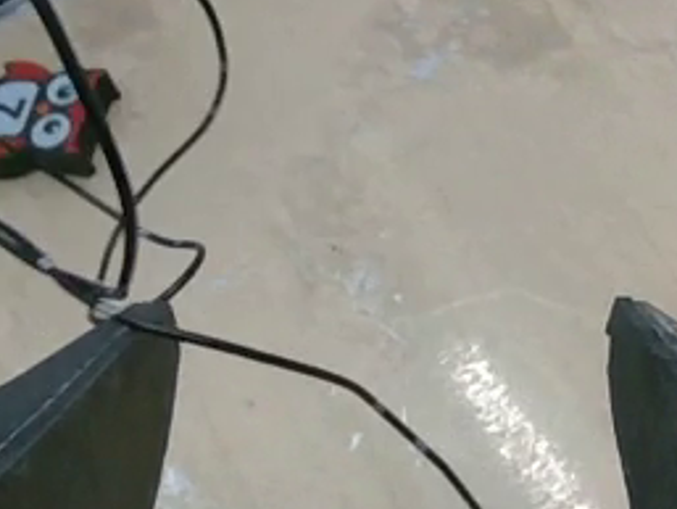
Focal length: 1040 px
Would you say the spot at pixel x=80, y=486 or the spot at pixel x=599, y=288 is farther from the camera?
spot at pixel x=599, y=288

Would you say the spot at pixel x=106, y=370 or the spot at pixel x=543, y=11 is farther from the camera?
spot at pixel x=543, y=11

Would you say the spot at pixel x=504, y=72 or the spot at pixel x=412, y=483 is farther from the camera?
spot at pixel x=504, y=72

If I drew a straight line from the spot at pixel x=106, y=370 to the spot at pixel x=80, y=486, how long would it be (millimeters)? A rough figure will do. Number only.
14

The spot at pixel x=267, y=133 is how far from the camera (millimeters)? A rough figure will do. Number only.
458

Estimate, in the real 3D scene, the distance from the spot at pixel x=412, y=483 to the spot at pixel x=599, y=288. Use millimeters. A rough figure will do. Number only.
102

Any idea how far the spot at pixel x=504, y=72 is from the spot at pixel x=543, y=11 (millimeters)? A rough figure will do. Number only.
39

